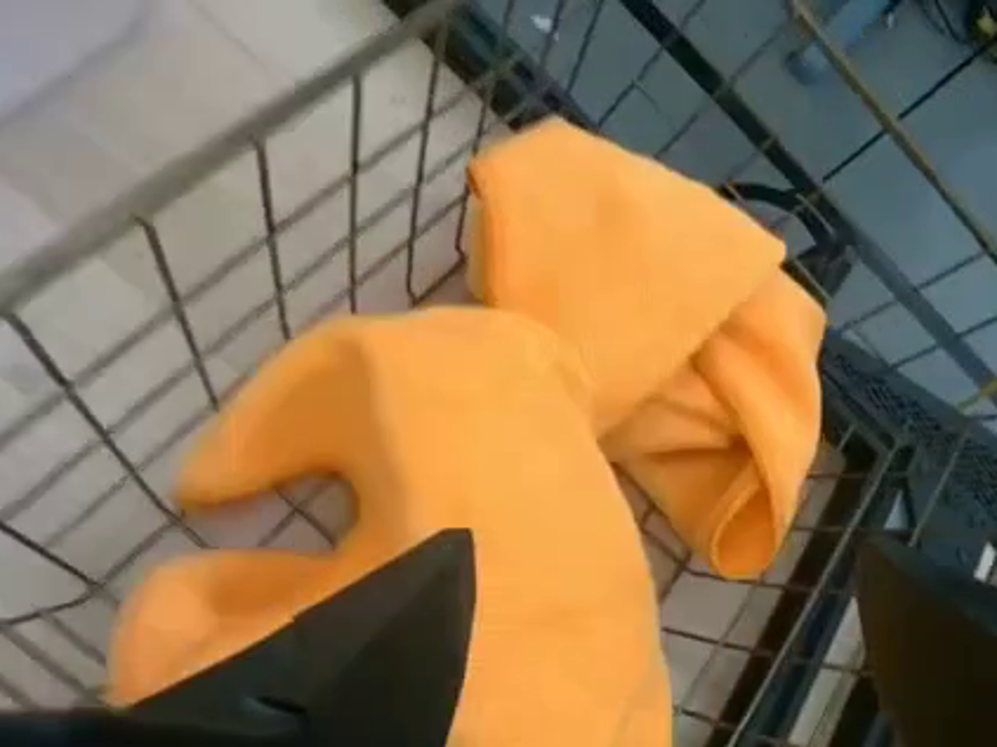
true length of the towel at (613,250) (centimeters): 15.5
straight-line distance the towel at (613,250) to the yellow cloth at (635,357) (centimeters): 3.4
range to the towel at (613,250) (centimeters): 24.4
